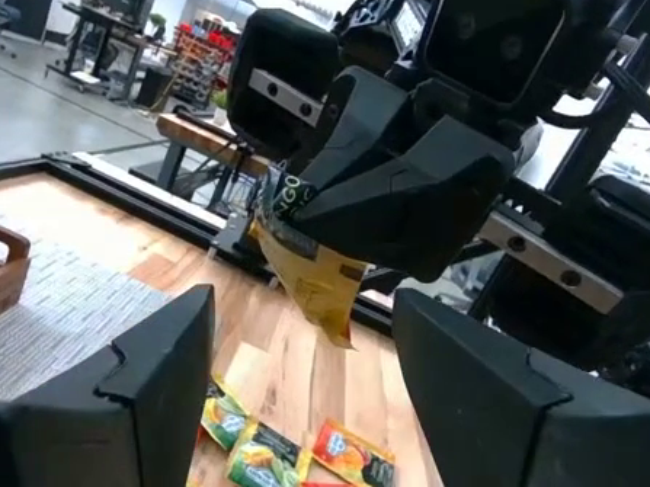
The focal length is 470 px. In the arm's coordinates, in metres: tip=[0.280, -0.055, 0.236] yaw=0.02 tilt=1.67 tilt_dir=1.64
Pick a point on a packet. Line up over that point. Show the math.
Packet: pixel (314, 272)
Going straight down, the gripper lands: below the picture
Offset right in the picture ≈ 0.003 m
Offset up in the picture ≈ 0.031 m
Picture right, in the arm's axes = (cos(yaw), sin(yaw)) = (cos(0.02), sin(0.02)) = (1.000, 0.020)
Picture up, in the arm's axes = (-sin(yaw), cos(yaw)) = (-0.020, 1.000)
Move = offset right * picture right + offset up * picture up = 0.003 * (1.000, 0.020) + 0.031 * (-0.020, 1.000) = (0.002, 0.031) m
Target = tip + move = (0.280, -0.055) + (0.002, 0.031) = (0.282, -0.024) m
Distance to move = sqrt(0.002^2 + 0.031^2) = 0.031 m
Lined up before moving (within 0.02 m)? 0.031 >= 0.02, so no
